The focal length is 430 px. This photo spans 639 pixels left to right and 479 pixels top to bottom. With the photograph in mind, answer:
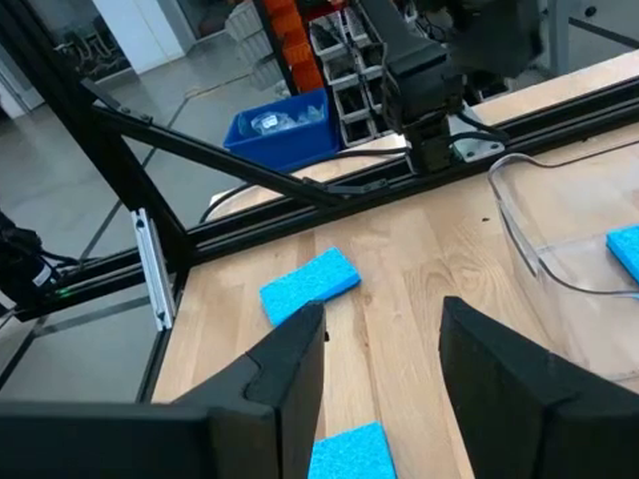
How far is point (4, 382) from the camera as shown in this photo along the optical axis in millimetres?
2064

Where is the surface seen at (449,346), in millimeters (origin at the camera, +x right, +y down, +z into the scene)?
(29, 24, 94)

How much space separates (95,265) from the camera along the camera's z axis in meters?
0.660

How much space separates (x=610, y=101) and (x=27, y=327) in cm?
276.9

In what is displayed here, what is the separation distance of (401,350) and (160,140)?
0.350 meters

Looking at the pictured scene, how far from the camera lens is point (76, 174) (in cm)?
378.8

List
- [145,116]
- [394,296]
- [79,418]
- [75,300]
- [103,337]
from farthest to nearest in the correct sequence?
[103,337]
[75,300]
[145,116]
[394,296]
[79,418]

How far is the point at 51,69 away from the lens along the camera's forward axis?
442 millimetres

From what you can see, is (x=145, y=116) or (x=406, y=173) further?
(x=406, y=173)

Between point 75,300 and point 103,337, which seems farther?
point 103,337

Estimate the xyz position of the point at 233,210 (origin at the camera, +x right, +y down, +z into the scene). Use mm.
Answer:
(-130, -43, 665)

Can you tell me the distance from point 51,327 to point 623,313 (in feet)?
8.530

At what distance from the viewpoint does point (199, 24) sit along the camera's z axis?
560.8 centimetres

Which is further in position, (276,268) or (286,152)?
(286,152)

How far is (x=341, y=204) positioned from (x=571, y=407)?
1.660 ft

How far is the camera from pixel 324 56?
2.002 meters

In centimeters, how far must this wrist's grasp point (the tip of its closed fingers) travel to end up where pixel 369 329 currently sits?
30.9

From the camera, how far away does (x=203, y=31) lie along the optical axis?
18.645 feet

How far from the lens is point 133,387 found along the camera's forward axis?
463 millimetres

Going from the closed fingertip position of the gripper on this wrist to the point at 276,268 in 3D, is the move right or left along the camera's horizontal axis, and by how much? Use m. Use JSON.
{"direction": "left", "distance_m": 0.068}

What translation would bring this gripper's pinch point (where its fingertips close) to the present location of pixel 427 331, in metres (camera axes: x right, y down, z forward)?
(0.083, 0.063, 0.273)

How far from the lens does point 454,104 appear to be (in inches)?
19.40

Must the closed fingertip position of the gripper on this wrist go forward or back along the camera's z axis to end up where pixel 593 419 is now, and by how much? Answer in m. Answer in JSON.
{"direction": "back", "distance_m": 0.059}

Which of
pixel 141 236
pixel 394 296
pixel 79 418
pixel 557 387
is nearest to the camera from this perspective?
pixel 79 418

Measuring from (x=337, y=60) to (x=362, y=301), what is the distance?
72.12 inches

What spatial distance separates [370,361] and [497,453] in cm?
31.6

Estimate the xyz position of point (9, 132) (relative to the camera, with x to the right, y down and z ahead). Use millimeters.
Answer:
(-3908, -1354, 5558)
